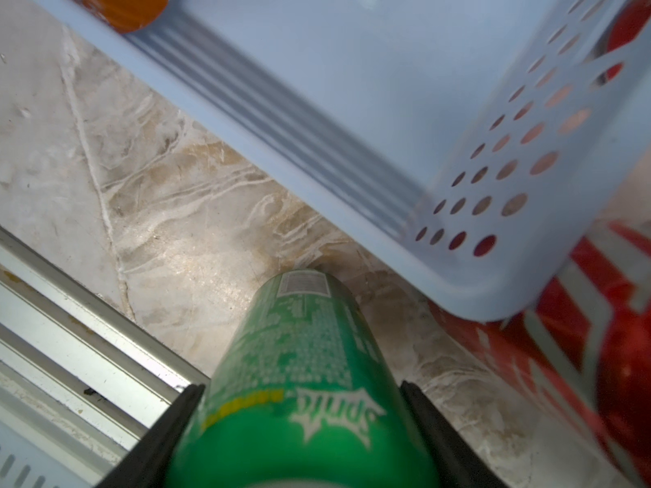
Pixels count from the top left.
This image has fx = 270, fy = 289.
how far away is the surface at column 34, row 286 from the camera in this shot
The depth is 6.0 in.
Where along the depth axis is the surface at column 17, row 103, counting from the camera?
That's 5.6 in.
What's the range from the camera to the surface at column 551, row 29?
Roughly 5.6 in from the viewpoint.
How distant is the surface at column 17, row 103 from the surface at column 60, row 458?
~8.0 in
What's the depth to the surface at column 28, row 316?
Depth: 6.0 in.
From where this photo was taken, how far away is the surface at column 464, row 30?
Close to 6.0 in.
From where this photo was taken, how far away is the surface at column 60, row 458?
Approximately 6.2 in.
